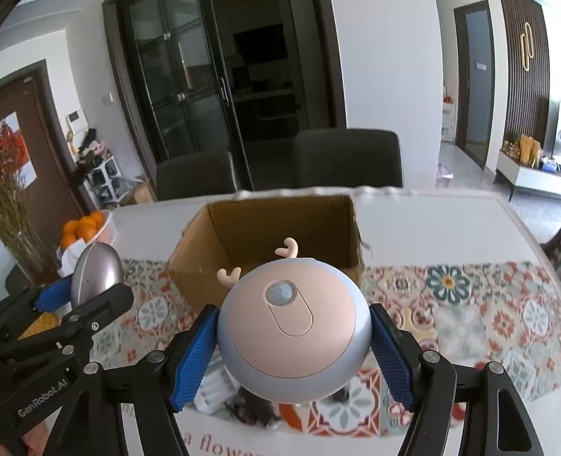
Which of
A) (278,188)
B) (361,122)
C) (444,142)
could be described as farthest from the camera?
(444,142)

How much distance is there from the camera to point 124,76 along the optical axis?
1.32 metres

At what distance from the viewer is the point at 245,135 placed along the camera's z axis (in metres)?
3.40

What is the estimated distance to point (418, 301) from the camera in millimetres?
339

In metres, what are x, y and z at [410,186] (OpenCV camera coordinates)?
(0.864, -0.289, 1.455)

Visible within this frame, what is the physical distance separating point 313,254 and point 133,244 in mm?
544

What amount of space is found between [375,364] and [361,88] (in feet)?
4.42

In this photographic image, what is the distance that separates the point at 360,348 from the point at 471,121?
12.800 feet

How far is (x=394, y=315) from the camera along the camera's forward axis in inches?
13.05

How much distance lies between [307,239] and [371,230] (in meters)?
0.19

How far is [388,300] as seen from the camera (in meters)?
0.36

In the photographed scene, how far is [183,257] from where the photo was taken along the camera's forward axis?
32.6 cm

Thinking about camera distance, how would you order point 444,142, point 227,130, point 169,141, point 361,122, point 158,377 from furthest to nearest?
point 444,142 → point 169,141 → point 227,130 → point 361,122 → point 158,377

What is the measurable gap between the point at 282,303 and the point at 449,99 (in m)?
3.98

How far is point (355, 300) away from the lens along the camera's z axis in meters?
0.10

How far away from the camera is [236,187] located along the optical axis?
2.581 feet

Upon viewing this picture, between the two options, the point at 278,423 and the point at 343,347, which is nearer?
the point at 343,347

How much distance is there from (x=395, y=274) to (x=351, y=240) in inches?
5.61

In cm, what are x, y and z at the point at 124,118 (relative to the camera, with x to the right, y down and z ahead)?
(-123.4, -88.1, 150.2)

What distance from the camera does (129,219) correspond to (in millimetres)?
780

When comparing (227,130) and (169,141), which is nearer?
(227,130)

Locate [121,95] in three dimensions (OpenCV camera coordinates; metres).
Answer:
(-1.228, -1.033, 1.381)

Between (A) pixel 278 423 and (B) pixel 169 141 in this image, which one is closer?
(A) pixel 278 423
